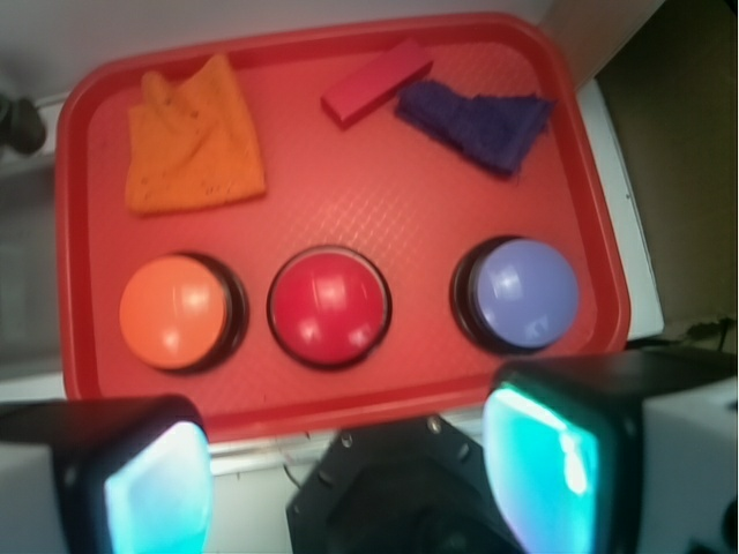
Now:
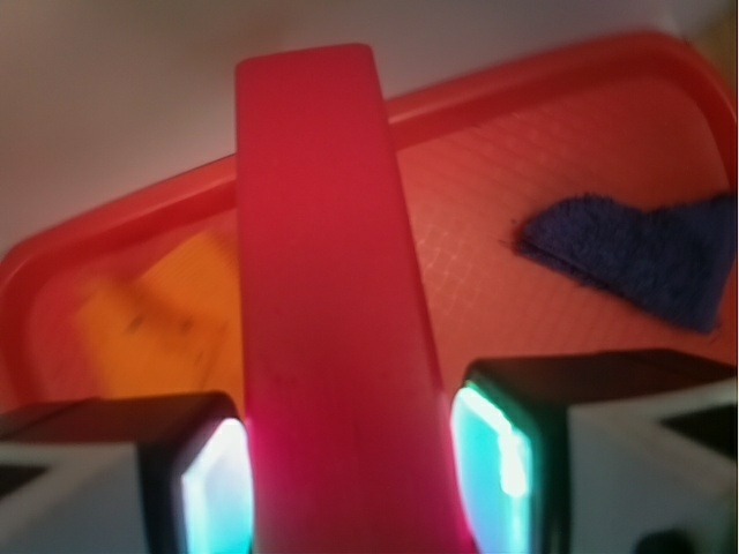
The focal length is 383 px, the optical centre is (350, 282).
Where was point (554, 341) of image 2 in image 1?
[411, 167]
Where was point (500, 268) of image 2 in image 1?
[384, 121]
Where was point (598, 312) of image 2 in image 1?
[440, 156]
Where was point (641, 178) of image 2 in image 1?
[479, 90]
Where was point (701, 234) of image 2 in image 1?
[507, 116]
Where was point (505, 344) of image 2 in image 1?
[380, 163]
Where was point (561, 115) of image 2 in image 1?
[435, 51]
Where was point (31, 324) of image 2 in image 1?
[99, 112]
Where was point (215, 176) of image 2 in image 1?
[234, 45]
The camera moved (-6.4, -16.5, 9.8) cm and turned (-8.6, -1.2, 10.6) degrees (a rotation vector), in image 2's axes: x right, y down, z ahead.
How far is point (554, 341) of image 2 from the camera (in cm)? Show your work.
In image 1: (411, 167)
Lens distortion: small
Without the rotation = (411, 167) rotated by (8.6, 1.2, -10.6) degrees = (394, 90)
Disparity in y = 90 - 341 = -251 px
Pixels from centre = 90 - 282 = -192 px
Depth = (focal length * move down - pixels from centre * move ahead) / disparity = (383 * (-16.5) - (-192) * 9.8) / (-251) = (-6319.5 - (-1881.6)) / (-251) = -4437.9 / (-251) = 17.7 cm
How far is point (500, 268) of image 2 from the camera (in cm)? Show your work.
In image 1: (384, 121)
Lens distortion: small
Without the rotation = (384, 121) rotated by (8.6, 1.2, -10.6) degrees = (357, 44)
Disparity in y = 44 - 268 = -224 px
Pixels from centre = 44 - 282 = -238 px
Depth = (focal length * move down - pixels from centre * move ahead) / disparity = (383 * (-16.5) - (-238) * 9.8) / (-224) = (-6319.5 - (-2332.4)) / (-224) = -3987.1 / (-224) = 17.8 cm
